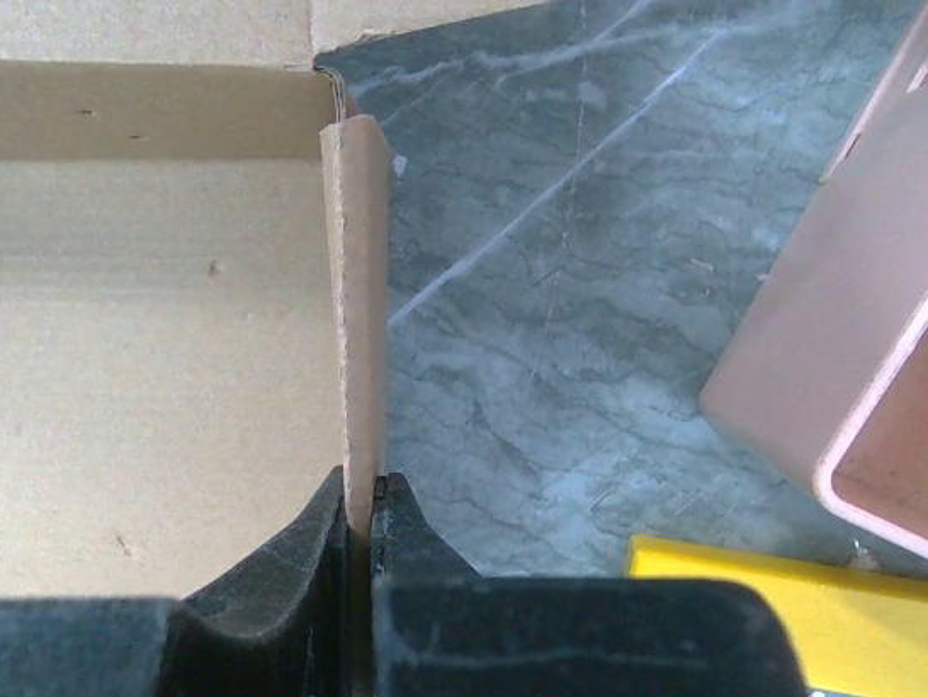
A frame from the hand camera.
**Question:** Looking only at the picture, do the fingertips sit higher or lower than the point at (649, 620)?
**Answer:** In the picture, the fingertips appear higher than the point at (649, 620).

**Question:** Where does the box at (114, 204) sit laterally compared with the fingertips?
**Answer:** 6.9 cm to the left or so.

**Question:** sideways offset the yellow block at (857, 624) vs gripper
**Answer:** Roughly 11.7 cm to the right.

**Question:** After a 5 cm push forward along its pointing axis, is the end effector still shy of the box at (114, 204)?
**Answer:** yes

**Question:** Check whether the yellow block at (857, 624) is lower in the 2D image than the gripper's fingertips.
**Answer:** Yes.

